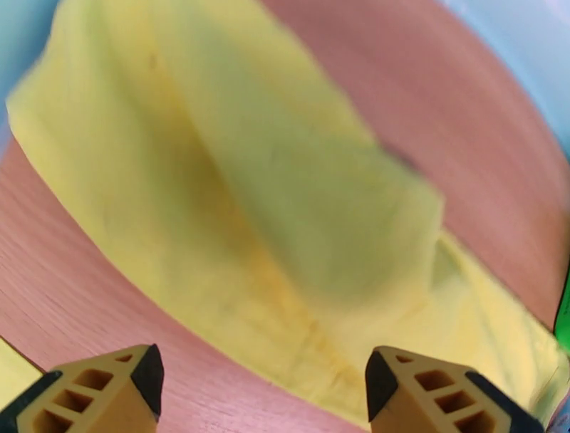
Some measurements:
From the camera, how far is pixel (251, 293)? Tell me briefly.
Measured from the camera, pixel (251, 293) is 0.164 metres away.

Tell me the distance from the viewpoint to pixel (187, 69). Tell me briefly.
Pixel (187, 69) is at a depth of 0.166 metres.

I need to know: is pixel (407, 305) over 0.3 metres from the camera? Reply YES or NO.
NO

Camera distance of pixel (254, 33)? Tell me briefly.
Pixel (254, 33) is at a depth of 0.174 metres.

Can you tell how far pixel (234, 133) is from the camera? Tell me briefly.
Pixel (234, 133) is at a depth of 0.168 metres.

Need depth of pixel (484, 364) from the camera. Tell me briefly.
Pixel (484, 364) appears at a camera distance of 0.182 metres.

